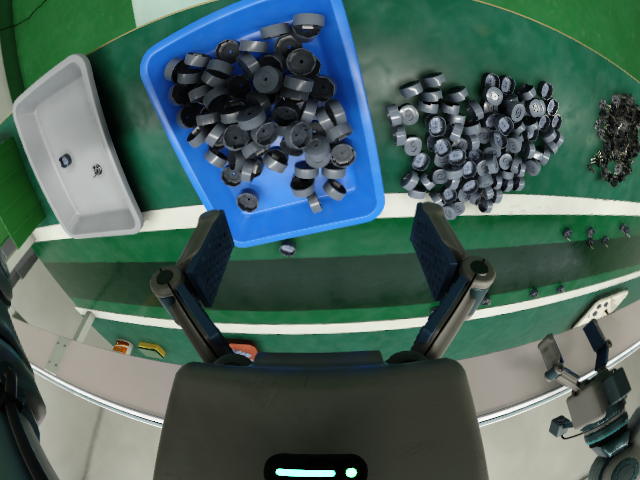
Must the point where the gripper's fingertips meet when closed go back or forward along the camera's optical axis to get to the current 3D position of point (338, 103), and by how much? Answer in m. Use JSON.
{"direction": "forward", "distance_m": 0.155}

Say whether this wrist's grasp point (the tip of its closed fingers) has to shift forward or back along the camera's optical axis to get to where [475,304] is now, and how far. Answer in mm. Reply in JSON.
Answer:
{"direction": "back", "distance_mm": 43}

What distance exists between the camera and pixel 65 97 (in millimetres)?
261

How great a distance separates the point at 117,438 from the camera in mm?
1120

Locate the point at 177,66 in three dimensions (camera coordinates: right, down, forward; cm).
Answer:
(-18.4, -22.4, 26.1)

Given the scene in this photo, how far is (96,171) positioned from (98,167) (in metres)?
0.01

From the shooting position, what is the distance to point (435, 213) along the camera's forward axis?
0.12m

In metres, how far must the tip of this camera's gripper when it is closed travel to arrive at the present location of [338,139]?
0.24

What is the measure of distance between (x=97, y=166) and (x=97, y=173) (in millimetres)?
16

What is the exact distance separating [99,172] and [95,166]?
14mm

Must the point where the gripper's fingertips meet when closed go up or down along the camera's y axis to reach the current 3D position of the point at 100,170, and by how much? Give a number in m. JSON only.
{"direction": "up", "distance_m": 0.117}

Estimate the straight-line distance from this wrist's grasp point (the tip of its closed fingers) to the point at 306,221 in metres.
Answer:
0.27

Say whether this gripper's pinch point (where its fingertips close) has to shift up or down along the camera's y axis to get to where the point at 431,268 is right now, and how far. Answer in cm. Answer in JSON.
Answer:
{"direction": "down", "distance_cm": 2.1}

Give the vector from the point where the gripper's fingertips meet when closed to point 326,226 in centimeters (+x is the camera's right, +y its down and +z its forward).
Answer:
(0.9, -1.2, 26.3)

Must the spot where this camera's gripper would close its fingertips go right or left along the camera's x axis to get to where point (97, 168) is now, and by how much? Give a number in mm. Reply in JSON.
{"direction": "left", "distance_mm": 404}

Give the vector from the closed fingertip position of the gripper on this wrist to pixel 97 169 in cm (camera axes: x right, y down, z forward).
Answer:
(-40.5, -12.0, 22.1)

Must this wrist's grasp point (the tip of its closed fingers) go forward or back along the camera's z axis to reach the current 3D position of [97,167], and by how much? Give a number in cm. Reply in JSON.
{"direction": "forward", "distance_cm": 21.8}

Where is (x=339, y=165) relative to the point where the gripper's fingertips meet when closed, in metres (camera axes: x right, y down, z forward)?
(0.026, -0.091, 0.214)

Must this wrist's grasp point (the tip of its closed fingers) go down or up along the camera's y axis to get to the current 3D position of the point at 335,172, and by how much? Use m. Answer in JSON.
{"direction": "up", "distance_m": 0.081}

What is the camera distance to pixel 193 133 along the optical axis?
0.32 m
